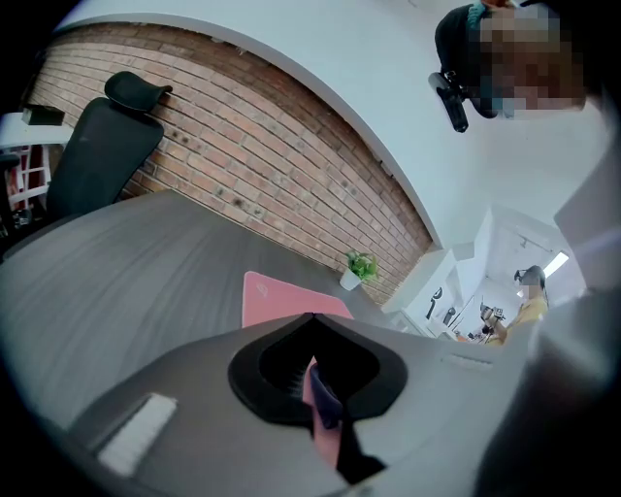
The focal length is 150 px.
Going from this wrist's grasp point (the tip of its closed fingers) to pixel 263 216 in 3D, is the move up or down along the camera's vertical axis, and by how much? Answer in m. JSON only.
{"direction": "up", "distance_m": 0.181}

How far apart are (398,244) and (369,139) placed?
779mm

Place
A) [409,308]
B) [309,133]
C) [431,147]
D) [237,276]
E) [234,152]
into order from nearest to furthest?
[237,276], [234,152], [309,133], [431,147], [409,308]

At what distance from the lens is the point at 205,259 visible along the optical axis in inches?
12.26

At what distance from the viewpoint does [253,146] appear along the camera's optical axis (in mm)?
518

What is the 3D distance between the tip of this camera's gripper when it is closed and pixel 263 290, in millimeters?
289

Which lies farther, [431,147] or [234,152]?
[431,147]

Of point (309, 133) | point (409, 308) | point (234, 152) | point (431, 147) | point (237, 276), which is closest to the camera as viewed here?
point (237, 276)

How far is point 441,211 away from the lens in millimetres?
843

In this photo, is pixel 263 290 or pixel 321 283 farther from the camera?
pixel 321 283

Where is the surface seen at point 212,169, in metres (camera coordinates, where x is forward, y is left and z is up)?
(0.502, 0.412, 0.313)

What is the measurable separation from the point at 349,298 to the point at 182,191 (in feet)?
2.954

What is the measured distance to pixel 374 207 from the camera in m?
0.823

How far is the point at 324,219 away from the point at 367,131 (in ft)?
1.534

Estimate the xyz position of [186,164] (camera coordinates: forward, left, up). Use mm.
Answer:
(452, 521, 333)

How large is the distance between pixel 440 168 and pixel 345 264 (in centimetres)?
88.7

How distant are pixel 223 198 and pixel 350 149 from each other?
0.643 metres

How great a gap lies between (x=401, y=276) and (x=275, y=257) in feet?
3.947

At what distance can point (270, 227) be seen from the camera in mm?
685

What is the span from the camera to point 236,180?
1.811ft

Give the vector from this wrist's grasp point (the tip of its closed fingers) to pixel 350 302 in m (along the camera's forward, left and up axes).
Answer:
(0.521, -0.169, -0.213)

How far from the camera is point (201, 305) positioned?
0.697ft

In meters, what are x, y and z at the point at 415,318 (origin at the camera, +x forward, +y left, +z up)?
(1.060, -0.924, -0.665)

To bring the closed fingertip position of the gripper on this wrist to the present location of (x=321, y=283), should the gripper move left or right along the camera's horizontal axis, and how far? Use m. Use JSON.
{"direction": "right", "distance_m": 0.034}

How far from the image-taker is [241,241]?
0.511 meters

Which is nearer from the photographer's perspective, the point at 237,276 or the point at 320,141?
the point at 237,276

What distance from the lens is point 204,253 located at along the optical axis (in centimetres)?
32.5
